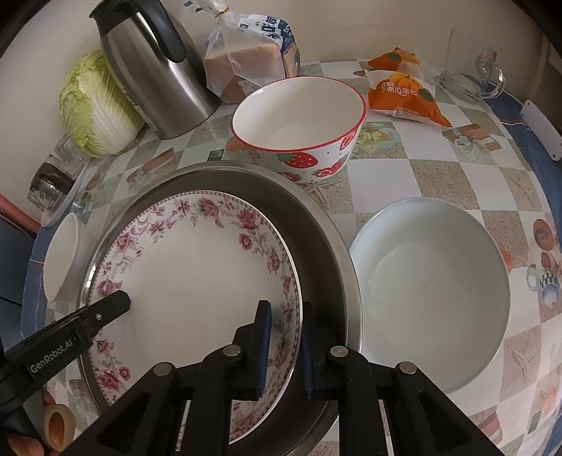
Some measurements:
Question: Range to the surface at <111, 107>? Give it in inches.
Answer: 10.0

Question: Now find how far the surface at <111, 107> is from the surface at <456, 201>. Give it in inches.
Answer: 18.9

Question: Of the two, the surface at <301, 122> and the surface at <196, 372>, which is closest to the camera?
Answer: surface at <196, 372>

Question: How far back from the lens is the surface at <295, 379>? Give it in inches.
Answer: 3.5

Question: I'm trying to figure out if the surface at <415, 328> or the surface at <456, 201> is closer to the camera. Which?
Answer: surface at <415, 328>

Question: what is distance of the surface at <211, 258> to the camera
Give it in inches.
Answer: 6.4

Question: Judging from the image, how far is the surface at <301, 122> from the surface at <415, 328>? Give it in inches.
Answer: 8.6

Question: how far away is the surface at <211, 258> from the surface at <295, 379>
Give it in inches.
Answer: 4.2

